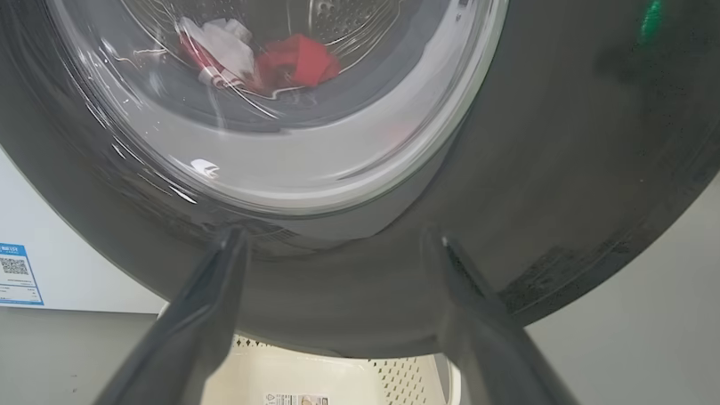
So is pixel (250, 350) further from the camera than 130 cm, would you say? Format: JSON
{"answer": false}
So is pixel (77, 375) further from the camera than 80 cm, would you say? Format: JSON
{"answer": false}
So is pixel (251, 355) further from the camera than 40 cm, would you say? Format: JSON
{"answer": true}
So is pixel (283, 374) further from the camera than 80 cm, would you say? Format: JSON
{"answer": false}
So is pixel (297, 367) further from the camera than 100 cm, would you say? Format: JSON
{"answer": false}
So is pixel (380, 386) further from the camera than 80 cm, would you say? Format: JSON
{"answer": false}
